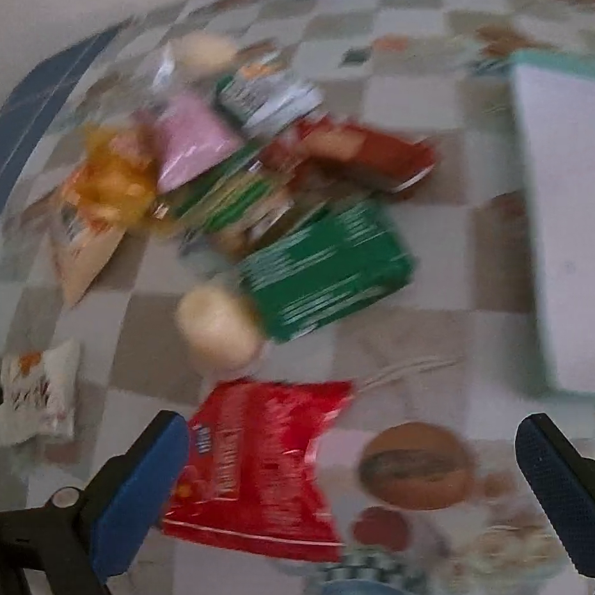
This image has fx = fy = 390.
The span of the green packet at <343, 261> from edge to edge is 4.8 centimetres.
